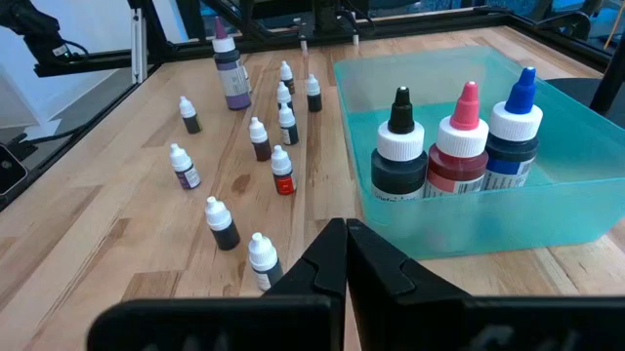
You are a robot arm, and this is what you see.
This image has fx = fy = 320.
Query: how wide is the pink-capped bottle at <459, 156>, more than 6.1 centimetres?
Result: No.
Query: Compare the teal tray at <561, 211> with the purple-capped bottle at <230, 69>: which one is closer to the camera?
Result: The teal tray.
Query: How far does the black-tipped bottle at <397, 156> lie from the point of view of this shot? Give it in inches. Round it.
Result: Roughly 7 inches.
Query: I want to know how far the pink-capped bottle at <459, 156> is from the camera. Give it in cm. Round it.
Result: Roughly 18 centimetres.
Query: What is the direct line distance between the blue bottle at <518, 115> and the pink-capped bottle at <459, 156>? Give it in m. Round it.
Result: Roughly 0.05 metres.
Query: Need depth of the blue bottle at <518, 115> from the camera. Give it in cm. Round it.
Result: Roughly 19 centimetres.
